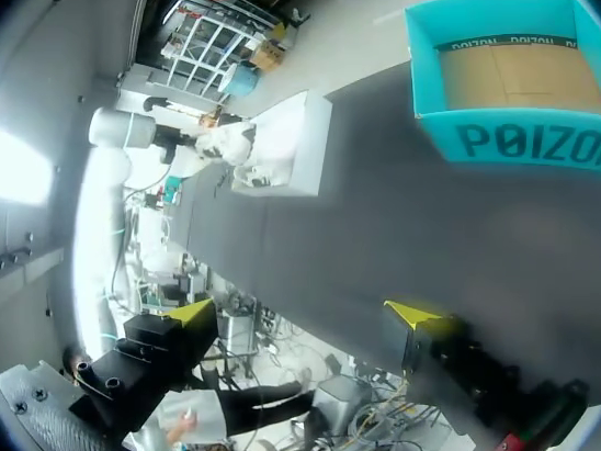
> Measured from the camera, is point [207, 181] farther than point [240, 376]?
no
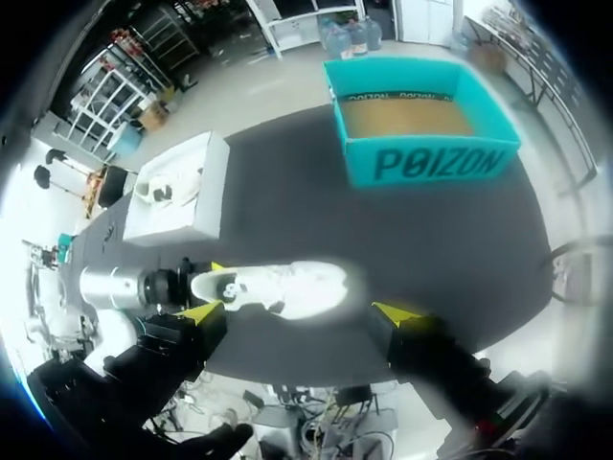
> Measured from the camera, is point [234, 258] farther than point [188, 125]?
no
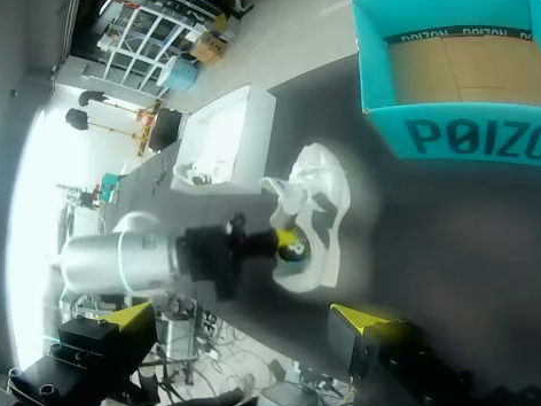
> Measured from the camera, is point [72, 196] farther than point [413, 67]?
yes
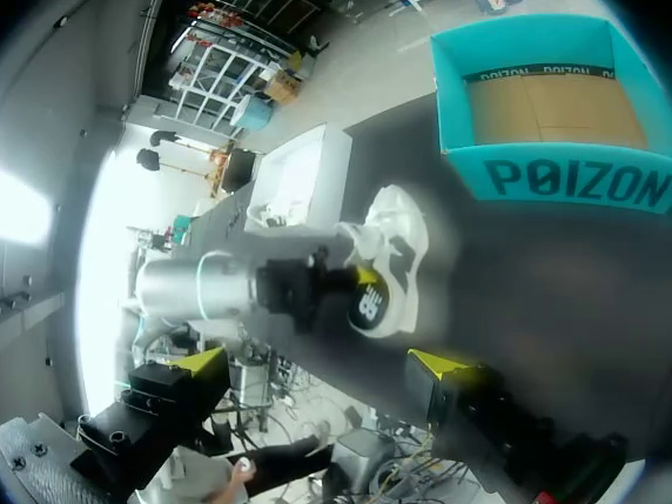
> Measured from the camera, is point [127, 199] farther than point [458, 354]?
yes
